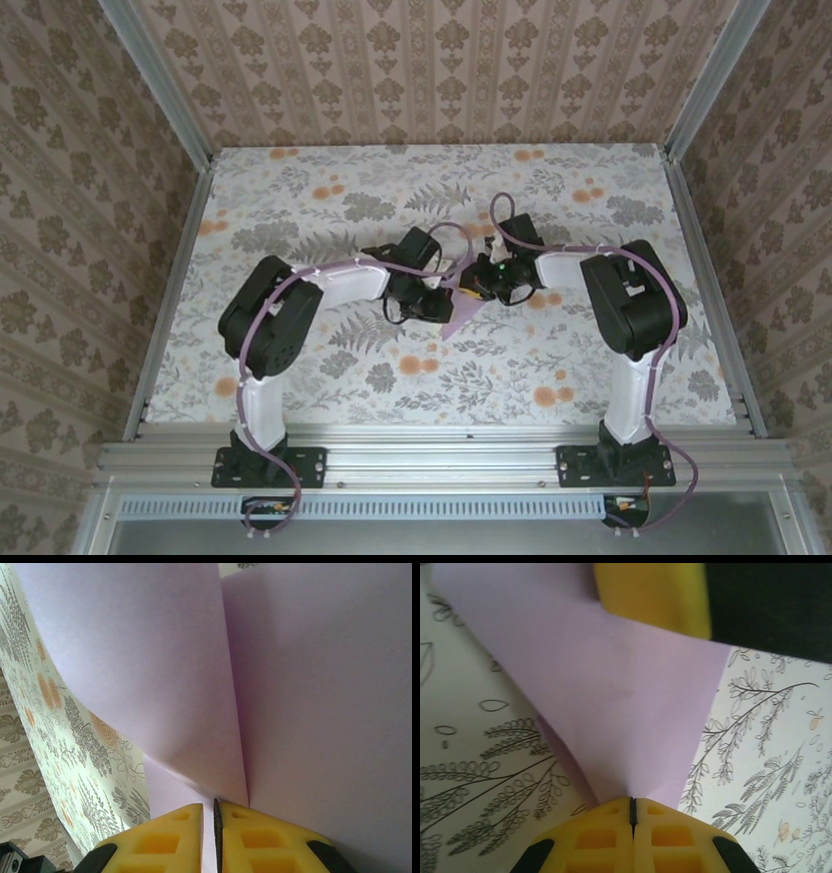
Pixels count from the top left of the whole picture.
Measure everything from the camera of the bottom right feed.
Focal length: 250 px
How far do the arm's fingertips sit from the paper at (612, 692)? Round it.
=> 4 cm
